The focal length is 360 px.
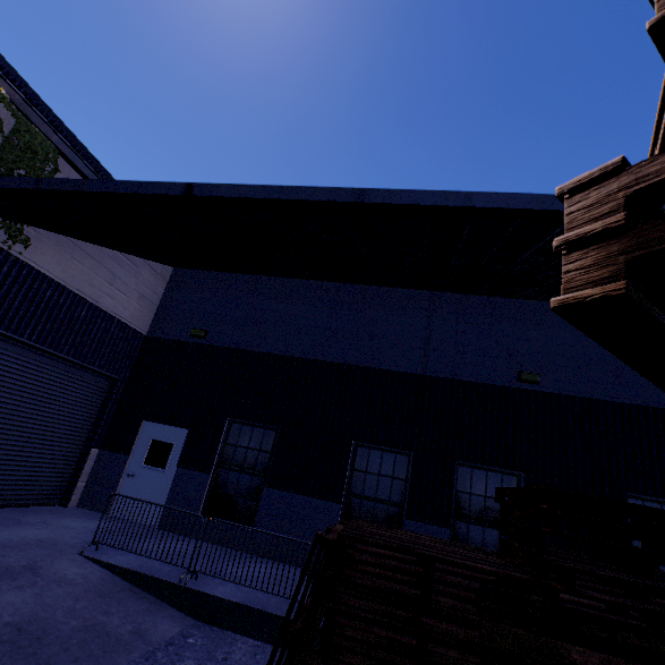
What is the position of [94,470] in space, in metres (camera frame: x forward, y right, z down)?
(9.95, -6.53, 3.82)

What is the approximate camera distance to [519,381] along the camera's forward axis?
8.90m

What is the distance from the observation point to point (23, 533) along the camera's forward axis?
21.9 ft

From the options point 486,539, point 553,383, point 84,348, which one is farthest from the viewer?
point 84,348

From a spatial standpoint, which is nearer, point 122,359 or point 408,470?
point 408,470

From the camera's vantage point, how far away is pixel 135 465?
32.5 ft

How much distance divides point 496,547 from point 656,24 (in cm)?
917

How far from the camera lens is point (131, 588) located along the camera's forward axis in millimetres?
5741

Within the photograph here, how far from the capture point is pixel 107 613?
489cm

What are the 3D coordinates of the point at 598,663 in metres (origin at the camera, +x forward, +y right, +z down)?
(2.88, 2.20, 2.73)

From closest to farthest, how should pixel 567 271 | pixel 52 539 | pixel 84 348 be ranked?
pixel 567 271 < pixel 52 539 < pixel 84 348

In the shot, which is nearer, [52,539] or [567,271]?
[567,271]

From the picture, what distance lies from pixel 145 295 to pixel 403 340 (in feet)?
26.0

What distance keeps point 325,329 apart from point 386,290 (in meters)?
2.12

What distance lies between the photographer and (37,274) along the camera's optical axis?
26.6ft

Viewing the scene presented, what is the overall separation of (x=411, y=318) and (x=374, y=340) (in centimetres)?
122

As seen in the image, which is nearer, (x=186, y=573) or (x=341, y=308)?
(x=186, y=573)

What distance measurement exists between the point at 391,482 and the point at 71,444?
8.36 metres

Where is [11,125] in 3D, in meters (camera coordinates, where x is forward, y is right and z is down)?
(7.20, -6.17, -3.99)

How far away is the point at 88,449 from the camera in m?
9.82

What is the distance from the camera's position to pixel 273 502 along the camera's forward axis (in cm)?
882

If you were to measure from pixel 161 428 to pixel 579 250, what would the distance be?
437 inches

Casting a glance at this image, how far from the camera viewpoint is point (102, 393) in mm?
10315
